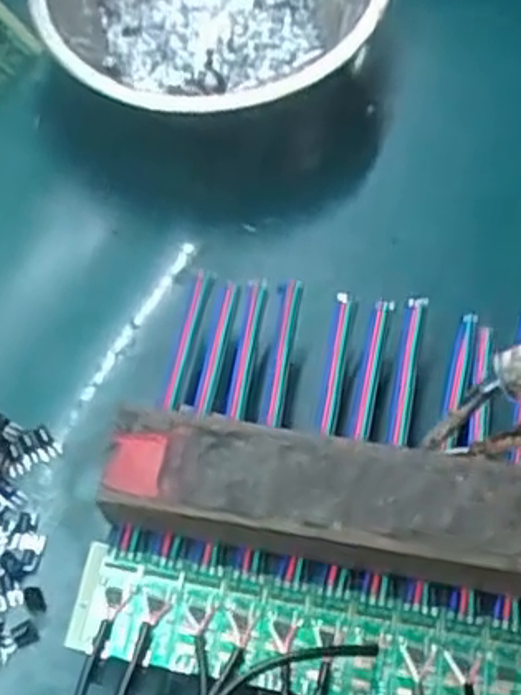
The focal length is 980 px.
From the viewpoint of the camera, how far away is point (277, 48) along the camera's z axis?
0.384 meters

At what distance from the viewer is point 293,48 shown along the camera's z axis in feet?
1.267

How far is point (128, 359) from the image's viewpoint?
32.9 cm

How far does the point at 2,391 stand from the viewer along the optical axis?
319mm

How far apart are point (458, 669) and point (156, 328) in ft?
0.477

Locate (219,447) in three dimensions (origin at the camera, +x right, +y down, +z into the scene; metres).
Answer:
(-0.012, 0.028, 0.275)

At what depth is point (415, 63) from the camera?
1.267 ft

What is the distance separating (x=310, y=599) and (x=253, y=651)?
0.074 feet

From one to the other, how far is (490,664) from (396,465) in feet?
0.192

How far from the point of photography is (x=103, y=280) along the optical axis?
34.5cm

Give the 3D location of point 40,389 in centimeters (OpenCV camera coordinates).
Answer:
(-7.3, 1.4, 32.1)

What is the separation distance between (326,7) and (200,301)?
0.455 feet

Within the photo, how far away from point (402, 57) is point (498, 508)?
0.192 m

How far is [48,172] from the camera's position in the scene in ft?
1.230

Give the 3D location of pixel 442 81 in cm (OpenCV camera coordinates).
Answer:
(6.5, -9.6, 38.3)

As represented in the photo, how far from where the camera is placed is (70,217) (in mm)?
364

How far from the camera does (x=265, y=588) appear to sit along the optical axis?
0.904 feet
